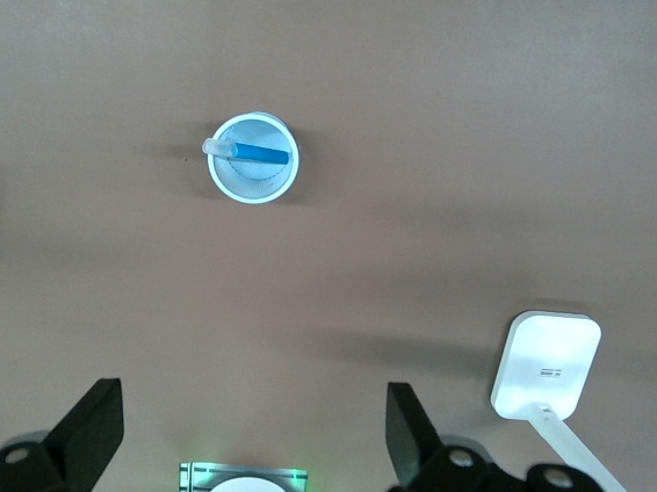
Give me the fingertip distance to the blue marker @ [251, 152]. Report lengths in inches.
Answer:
13.5
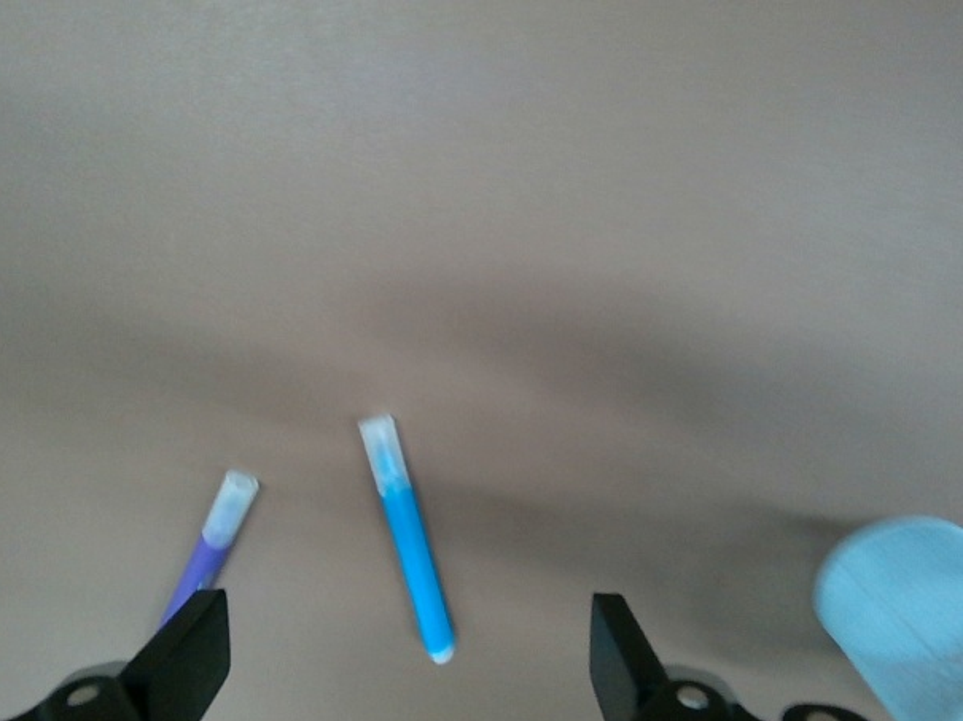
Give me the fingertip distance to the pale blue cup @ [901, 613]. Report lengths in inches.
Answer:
8.4
